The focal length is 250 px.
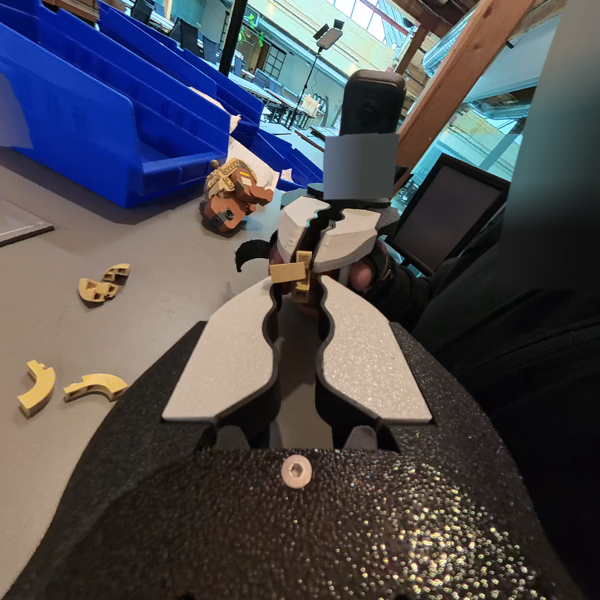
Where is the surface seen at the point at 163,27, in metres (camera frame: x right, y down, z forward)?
(-2.322, -4.640, 4.284)

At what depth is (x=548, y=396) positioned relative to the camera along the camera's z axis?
0.15 meters

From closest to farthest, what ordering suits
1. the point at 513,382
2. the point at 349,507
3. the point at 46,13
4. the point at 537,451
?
1. the point at 349,507
2. the point at 537,451
3. the point at 513,382
4. the point at 46,13

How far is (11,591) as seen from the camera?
3.9cm

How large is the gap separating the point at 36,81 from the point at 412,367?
33.9 cm

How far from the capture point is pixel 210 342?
0.08m

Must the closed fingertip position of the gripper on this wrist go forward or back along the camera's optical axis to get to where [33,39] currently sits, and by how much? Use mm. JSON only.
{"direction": "forward", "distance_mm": 200}

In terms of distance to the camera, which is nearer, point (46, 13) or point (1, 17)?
point (1, 17)

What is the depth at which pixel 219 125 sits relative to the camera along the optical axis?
1.238 ft

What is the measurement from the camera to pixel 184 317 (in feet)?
0.67

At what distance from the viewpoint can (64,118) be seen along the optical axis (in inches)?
8.54

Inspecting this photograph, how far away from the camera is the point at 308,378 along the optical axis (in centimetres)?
22.1

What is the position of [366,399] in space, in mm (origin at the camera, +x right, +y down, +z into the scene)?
(18, 26, 67)

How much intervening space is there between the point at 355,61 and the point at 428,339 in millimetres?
6695

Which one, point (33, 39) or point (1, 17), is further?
point (33, 39)

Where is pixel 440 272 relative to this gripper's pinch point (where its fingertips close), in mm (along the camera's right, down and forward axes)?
(206, -29, 225)

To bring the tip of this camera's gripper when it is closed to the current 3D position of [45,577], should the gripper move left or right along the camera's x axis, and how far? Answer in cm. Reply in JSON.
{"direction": "left", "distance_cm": 4.0}

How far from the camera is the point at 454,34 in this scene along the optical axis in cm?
345.8

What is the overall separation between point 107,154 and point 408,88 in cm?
666.7

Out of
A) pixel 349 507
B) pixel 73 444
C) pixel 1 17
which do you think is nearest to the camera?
pixel 349 507

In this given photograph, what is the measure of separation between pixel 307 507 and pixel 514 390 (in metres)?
0.19

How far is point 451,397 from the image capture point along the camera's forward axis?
67mm

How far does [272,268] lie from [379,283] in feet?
0.67

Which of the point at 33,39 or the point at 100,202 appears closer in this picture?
the point at 100,202

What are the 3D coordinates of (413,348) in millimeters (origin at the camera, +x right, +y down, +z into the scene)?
(37, 16, 83)

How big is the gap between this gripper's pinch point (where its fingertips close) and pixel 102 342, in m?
0.13
